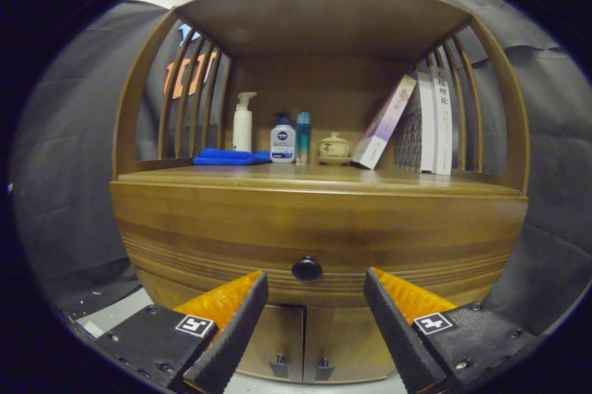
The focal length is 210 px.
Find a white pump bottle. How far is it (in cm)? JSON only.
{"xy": [241, 133], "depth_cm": 43.4}
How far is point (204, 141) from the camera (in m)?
0.419
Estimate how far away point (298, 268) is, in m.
0.170
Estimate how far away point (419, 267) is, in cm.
17.6
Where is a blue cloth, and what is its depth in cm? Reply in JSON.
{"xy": [213, 157], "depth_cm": 37.9}
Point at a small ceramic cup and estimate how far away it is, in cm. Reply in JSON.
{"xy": [335, 147], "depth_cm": 43.0}
